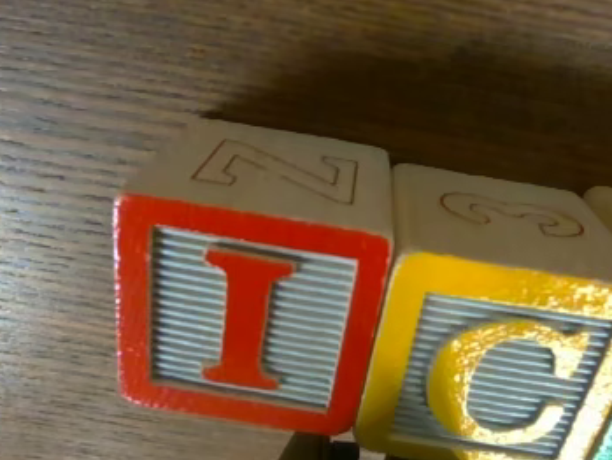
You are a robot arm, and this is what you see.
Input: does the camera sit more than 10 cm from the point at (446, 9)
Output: no
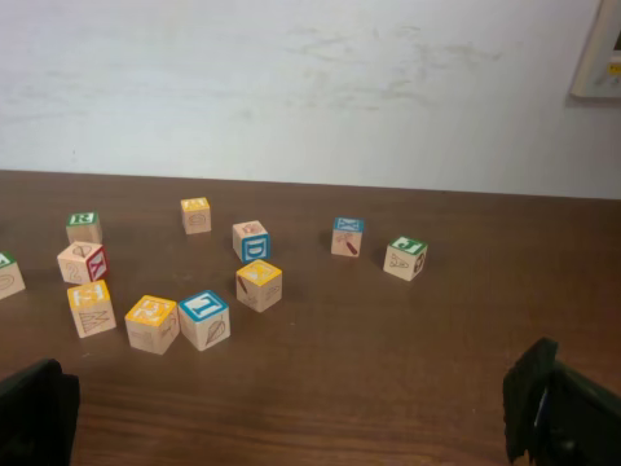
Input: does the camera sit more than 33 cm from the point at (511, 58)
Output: yes
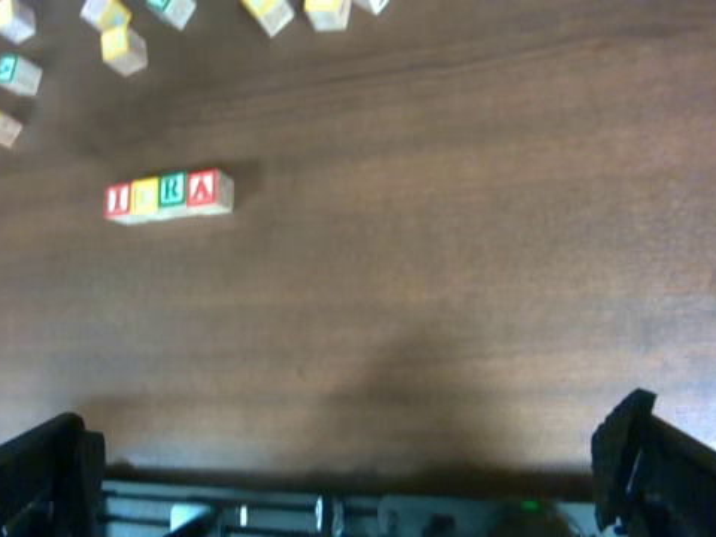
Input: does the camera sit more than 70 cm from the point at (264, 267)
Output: no
